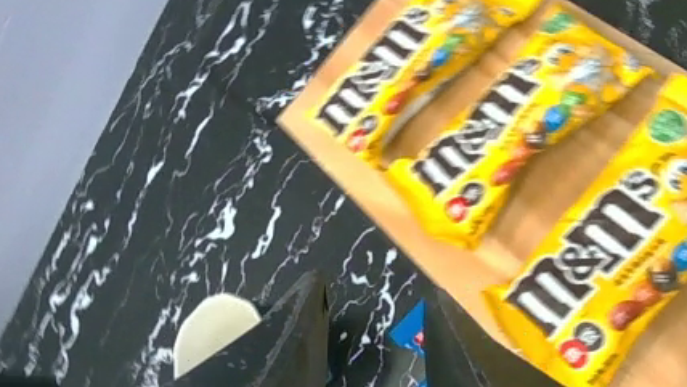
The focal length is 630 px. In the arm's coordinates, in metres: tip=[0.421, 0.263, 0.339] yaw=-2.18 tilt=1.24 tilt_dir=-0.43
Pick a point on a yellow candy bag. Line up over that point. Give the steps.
Yellow candy bag: at (567, 74)
Where the gripper would land: (592, 379)
Gap right in the picture ≈ 0.034 m (measured parallel to the ground, though from here the point appears left of the landing spot)
Gap up in the picture ≈ 0.119 m
Picture right, in the arm's axes = (cos(yaw), sin(yaw)) = (cos(-2.18), sin(-2.18)) = (-0.572, -0.820)
Picture up, in the arm's axes = (-sin(yaw), cos(yaw)) = (0.820, -0.572)
Move = gap right · picture right + gap up · picture up = 0.034 · (-0.572, -0.820) + 0.119 · (0.820, -0.572) = (0.078, -0.096) m
Target = tip + move = (0.421, 0.263) + (0.078, -0.096) = (0.499, 0.167) m
Length of the move = √(0.078² + (-0.096)²) = 0.124 m
Lined up before moving (within 0.02 m)? 0.124 ≥ 0.02, so no
